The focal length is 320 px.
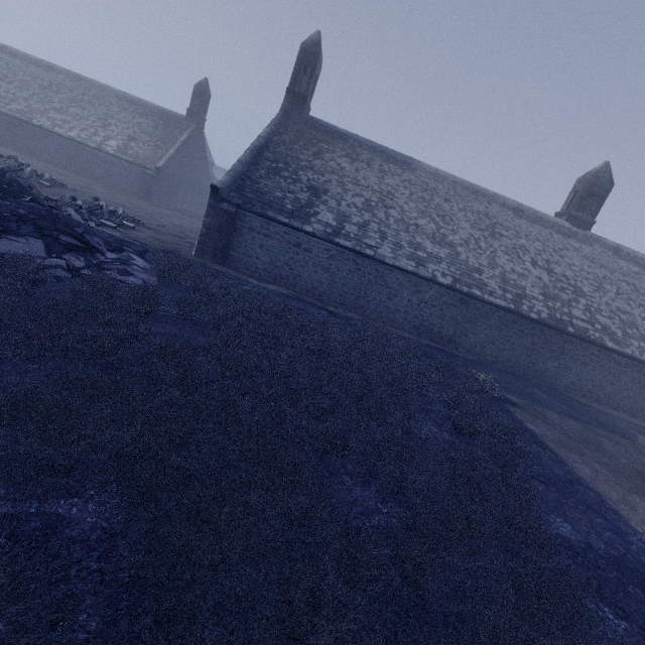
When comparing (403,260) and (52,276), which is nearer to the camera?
(52,276)

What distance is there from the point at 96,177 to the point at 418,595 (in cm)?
3770

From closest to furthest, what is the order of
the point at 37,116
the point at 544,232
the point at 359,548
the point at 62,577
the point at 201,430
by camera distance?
1. the point at 62,577
2. the point at 359,548
3. the point at 201,430
4. the point at 544,232
5. the point at 37,116

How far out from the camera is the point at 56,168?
28.5 m

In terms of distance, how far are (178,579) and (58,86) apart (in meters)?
45.8

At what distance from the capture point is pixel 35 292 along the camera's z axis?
588cm

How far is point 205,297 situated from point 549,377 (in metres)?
17.0

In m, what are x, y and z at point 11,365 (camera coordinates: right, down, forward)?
(-4.07, 0.56, 4.22)

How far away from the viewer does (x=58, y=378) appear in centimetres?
392

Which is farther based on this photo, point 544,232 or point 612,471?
point 544,232

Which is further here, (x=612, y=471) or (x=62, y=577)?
(x=612, y=471)

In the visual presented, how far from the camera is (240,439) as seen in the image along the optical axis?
4000 mm

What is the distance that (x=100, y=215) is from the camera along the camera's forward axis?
15.0 meters

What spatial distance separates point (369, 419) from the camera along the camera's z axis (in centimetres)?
564

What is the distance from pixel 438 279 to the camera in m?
15.1

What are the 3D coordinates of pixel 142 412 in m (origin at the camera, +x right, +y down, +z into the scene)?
(-2.07, 1.04, 3.71)

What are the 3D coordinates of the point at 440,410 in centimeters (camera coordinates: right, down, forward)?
(299, 222, 813)

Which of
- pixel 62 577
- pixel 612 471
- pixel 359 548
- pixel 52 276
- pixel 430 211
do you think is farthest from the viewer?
pixel 430 211

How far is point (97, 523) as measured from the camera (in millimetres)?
2701

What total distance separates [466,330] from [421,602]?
1437cm

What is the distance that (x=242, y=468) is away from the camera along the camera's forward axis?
11.6 ft

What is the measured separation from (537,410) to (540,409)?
0.40 m

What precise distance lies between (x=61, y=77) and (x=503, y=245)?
4414 centimetres
